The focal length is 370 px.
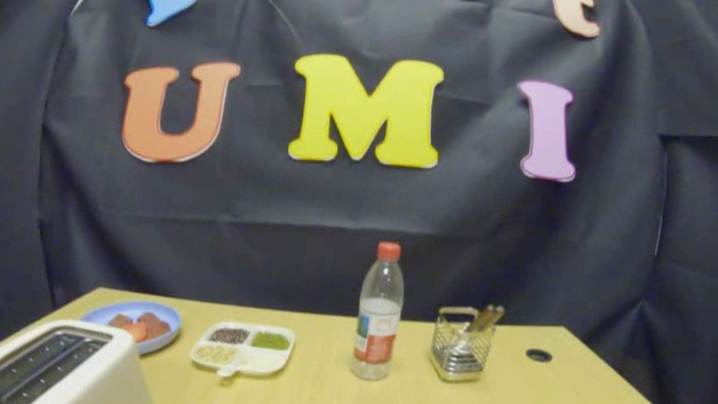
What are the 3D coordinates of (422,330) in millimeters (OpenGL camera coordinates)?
(132, -296, -703)

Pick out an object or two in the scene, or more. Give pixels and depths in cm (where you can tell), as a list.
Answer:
- white divided dish (242, 349): 52.7 cm
- blue plate (159, 342): 49.3 cm
- wire basket (462, 345)
- plastic bottle (379, 313): 49.0 cm

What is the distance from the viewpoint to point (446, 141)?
0.888 meters

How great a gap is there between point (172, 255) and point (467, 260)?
742 millimetres

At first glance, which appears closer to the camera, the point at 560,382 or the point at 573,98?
the point at 560,382

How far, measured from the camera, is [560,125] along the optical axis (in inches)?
34.31

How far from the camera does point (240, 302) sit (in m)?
0.846

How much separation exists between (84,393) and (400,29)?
1024 mm

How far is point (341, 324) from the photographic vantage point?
70.5cm

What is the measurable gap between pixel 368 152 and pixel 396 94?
0.610 feet

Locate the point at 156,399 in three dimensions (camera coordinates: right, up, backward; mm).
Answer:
(-276, -286, -365)

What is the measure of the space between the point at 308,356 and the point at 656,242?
1042 mm

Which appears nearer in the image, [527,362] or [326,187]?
[527,362]

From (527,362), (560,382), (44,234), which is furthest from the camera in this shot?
(44,234)

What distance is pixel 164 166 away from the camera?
0.832 meters

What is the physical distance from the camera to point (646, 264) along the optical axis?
2.748 feet

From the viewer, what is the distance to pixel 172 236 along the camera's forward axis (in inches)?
32.70

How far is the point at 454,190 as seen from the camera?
88.4 cm
